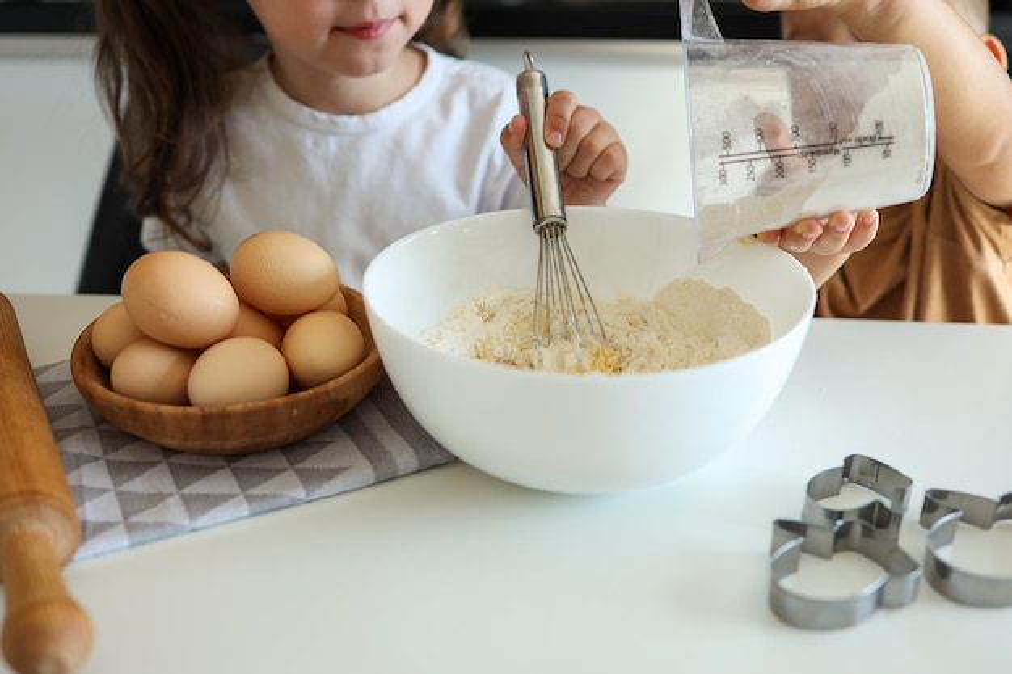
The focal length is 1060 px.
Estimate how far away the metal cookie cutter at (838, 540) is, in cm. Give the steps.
Opposite edges: (770, 574), (921, 574)
Physical size parallel to the image plane ≈ 8.7 cm
Apparent size = 921 − 770 = 151 px
Distance from the camera = focal length × physical size / apparent size = 1060 × 8.7 / 151 = 61.1 cm
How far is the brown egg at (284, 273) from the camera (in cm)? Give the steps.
Opposite edges: (229, 273), (338, 274)
Physical size parallel to the image plane ≈ 8.2 cm
Apparent size = √((338 − 229)² + (274 − 273)²) = 109 px
Distance from the camera = focal length × physical size / apparent size = 1060 × 8.2 / 109 = 79.7 cm
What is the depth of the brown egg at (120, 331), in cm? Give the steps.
Opposite edges: (93, 352), (129, 317)
Physical size parallel to the image plane ≈ 3.7 cm
Apparent size = √((129 − 93)² + (352 − 317)²) = 50 px
Distance from the camera = focal length × physical size / apparent size = 1060 × 3.7 / 50 = 78.4 cm
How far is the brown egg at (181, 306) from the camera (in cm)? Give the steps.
Opposite edges: (122, 300), (239, 300)
Physical size parallel to the image plane ≈ 8.2 cm
Apparent size = 239 − 122 = 117 px
Distance from the camera = focal length × physical size / apparent size = 1060 × 8.2 / 117 = 74.3 cm
